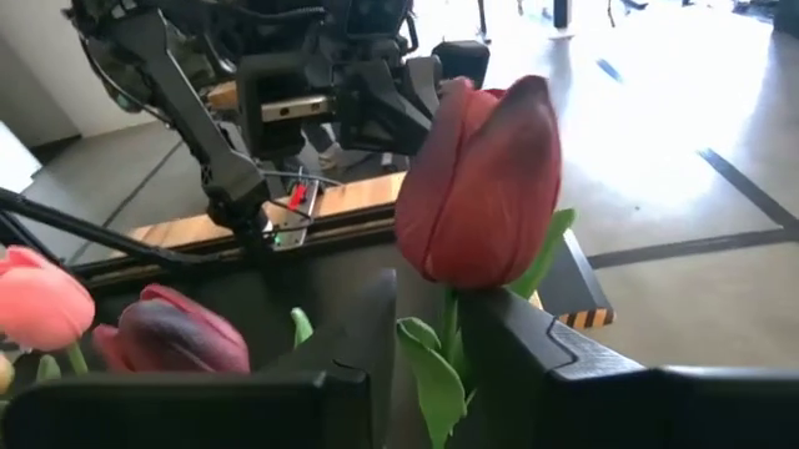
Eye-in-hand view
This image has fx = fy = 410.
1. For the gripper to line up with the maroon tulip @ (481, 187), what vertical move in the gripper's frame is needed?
1.2 inches up
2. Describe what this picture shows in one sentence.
A black gripper holds a red tulip by its stem just below the bloom, with other tulips at the lower left and a black robot arm in the background.
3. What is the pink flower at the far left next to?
It is next to a dark reddish-purple tulip lying to its right.
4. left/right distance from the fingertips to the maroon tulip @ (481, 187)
0.3 inches right
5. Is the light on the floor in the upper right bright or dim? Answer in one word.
Bright
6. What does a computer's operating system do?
It manages the computer's hardware and lets other programs run on it.
